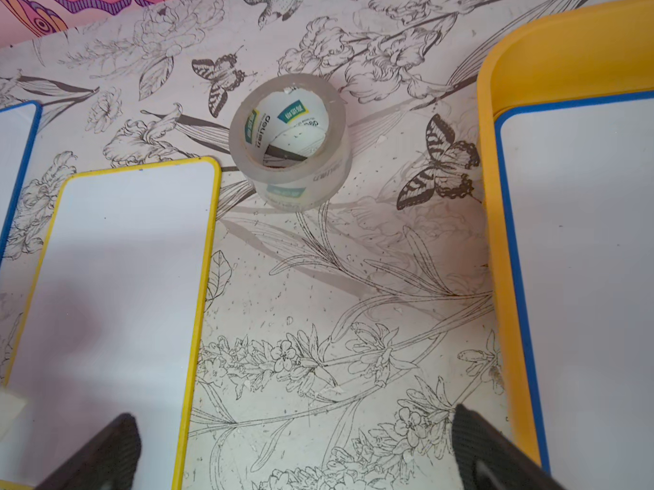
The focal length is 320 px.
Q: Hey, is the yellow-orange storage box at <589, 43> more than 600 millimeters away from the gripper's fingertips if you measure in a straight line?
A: no
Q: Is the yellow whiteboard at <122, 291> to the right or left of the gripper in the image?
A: left
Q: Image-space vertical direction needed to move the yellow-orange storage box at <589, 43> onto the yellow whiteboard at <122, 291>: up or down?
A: down
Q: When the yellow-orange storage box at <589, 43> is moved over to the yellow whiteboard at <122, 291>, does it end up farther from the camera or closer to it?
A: farther
